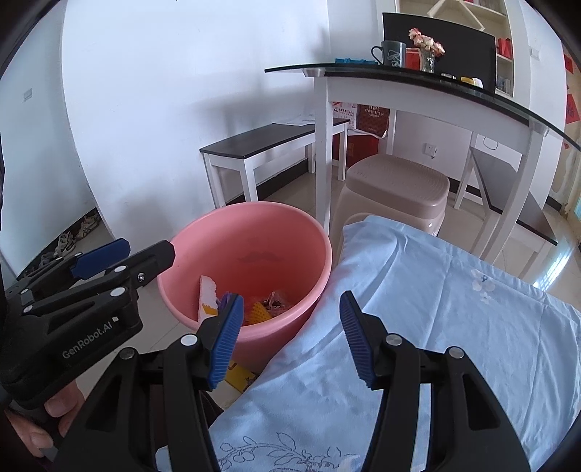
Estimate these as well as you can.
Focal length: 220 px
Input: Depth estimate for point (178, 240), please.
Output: roughly 30.1 centimeters
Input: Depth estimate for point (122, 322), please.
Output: roughly 6.8 centimeters
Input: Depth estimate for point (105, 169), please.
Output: roughly 59.0 centimeters
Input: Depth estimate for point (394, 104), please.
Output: roughly 44.4 centimeters
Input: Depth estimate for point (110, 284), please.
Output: roughly 7.8 centimeters
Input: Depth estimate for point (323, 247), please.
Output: roughly 27.4 centimeters
